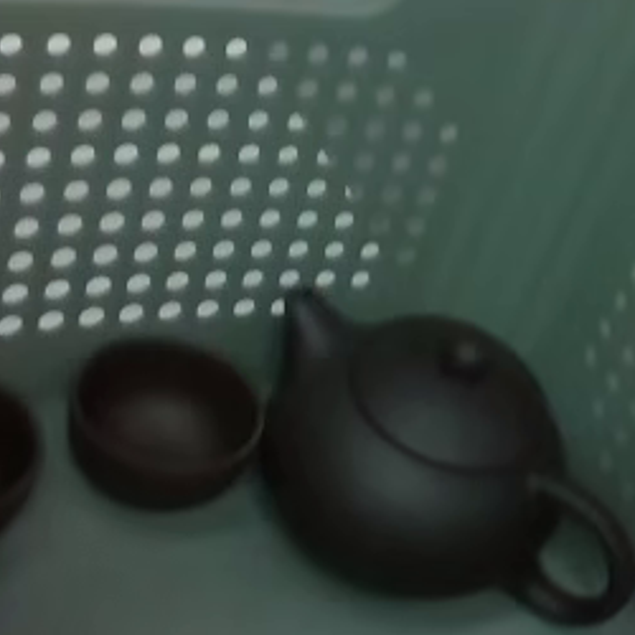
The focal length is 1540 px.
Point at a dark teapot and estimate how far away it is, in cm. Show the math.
Pixel: (417, 466)
Edges: (433, 595), (480, 330)
Size in the image = sqrt((480 - 433)^2 + (595 - 330)^2) = 269 px
Real size: about 6.8 cm
Distance = focal length * real size / size in the image = 1540 * 6.8 / 269 = 38.9 cm
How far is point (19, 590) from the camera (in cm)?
36.1
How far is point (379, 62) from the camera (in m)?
0.37
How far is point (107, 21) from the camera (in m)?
0.33
